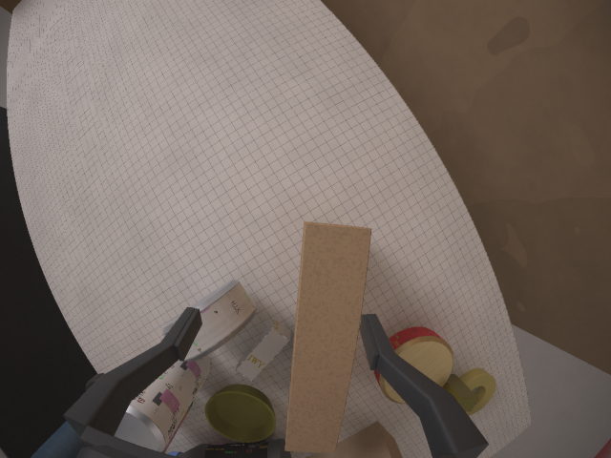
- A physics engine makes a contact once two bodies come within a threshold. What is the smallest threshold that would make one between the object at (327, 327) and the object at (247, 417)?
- Approximately 18 mm.
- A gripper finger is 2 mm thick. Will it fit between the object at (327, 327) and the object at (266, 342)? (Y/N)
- Y.
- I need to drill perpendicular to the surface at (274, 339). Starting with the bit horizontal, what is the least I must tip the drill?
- Approximately 90°.
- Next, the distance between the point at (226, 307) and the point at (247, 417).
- Approximately 176 mm.
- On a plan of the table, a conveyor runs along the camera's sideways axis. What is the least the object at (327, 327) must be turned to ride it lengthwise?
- Approximately 85°.
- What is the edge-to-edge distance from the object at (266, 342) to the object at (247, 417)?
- Approximately 18 mm.
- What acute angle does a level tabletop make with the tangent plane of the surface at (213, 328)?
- Approximately 26°.
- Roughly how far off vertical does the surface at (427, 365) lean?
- Approximately 90°.
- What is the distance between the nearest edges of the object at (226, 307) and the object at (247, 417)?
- Approximately 61 mm.
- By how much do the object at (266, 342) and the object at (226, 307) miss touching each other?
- Approximately 23 mm.
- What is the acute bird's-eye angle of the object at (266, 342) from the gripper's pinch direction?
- Approximately 53°.
